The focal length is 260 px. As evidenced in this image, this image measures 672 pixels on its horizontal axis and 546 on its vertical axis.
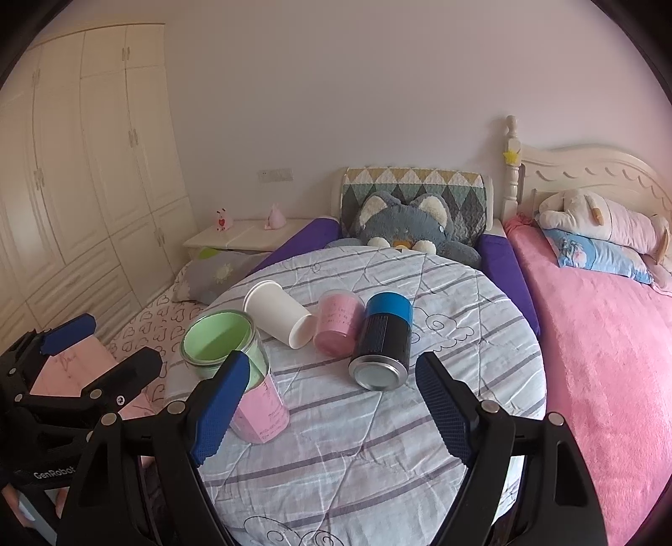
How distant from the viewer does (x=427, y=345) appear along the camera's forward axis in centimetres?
32.3

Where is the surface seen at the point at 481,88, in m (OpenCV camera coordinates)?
(0.686, -0.907, 0.767)

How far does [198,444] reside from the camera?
0.06 metres

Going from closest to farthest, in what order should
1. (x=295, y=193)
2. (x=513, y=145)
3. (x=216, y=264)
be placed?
(x=513, y=145), (x=216, y=264), (x=295, y=193)

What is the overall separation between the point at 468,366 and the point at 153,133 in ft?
7.44

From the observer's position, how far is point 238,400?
9.5 cm

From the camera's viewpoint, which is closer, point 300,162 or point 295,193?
point 300,162

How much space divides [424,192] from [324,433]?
3.442 feet

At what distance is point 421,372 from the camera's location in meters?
0.11

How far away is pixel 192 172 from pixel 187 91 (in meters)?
0.69

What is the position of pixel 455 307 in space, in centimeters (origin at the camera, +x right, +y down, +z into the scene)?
(19.5, 3.2, 37.7)

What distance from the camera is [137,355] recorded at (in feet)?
0.34

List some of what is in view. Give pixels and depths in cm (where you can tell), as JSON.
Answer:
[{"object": "white paper cup", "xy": [279, 313], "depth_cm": 33.8}, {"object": "blue band", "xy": [389, 305]}, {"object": "striped white cloth", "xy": [378, 441], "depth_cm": 22.2}, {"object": "pink cup", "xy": [339, 322], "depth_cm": 31.0}, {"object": "pink bed", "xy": [609, 336]}, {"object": "grey cat plush", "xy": [403, 227], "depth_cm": 96.6}]

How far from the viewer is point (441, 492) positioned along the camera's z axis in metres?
0.16

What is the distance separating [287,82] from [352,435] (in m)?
1.58

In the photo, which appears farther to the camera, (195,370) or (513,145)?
(513,145)

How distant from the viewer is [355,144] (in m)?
1.19

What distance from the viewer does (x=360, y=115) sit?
108.7cm
